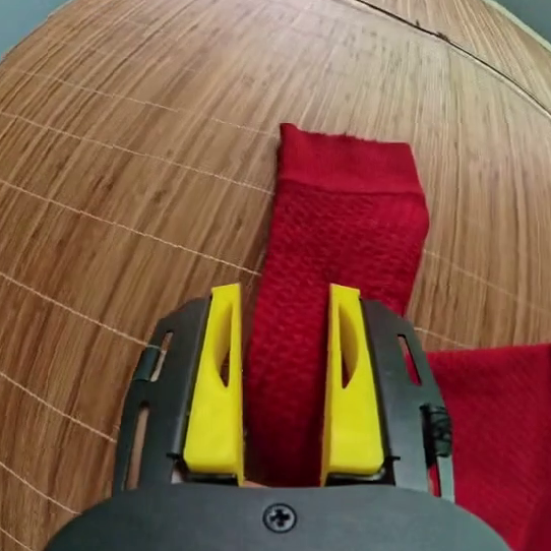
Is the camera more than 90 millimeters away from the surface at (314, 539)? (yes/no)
No

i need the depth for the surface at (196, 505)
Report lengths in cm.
4.4 centimeters

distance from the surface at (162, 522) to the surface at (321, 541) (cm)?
3.1 centimeters

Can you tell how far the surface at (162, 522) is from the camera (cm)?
4.1 centimeters

